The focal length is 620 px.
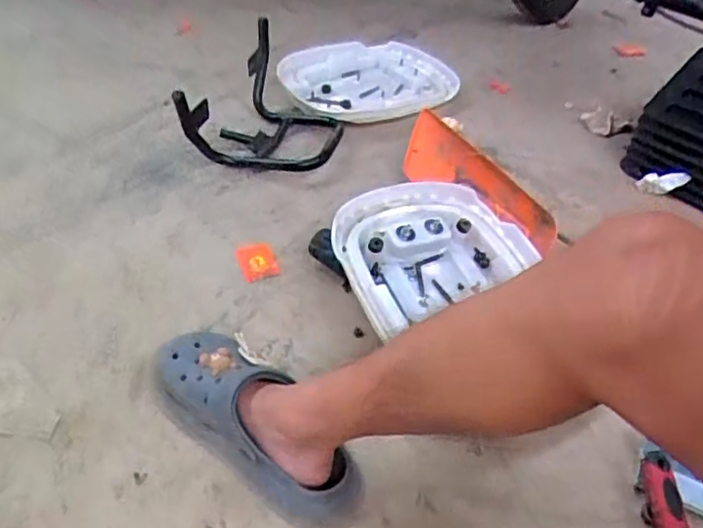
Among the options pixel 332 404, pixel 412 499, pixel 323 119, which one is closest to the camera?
pixel 332 404

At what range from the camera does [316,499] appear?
23.44 inches

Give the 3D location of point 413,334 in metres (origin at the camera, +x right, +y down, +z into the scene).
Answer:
(0.050, 0.057, 0.497)

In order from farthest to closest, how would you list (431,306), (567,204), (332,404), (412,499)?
1. (567,204)
2. (431,306)
3. (412,499)
4. (332,404)

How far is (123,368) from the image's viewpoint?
2.337 ft

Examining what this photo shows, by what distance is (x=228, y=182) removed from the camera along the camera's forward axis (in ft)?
3.320

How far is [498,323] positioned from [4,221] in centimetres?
74.0

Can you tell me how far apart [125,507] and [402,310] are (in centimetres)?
37.2

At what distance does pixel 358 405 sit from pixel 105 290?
17.95 inches

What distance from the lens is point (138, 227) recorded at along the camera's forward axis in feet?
3.039

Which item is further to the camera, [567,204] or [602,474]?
[567,204]

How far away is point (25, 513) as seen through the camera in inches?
23.49

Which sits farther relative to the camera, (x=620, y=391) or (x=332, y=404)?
(x=332, y=404)

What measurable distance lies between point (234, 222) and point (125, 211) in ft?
0.539

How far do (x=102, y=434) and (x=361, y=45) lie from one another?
933 mm

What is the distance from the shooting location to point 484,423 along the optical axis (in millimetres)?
455

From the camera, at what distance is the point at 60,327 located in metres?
0.770

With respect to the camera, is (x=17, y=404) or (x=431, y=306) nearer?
(x=17, y=404)

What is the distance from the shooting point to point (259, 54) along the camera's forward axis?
1.151 meters

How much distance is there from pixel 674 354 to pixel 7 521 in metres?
0.597

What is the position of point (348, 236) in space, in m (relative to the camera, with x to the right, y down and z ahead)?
(-0.004, -0.036, 0.811)

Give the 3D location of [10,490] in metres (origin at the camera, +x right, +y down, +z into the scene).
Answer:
(-0.336, 0.223, 0.610)

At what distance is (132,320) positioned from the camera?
0.780m
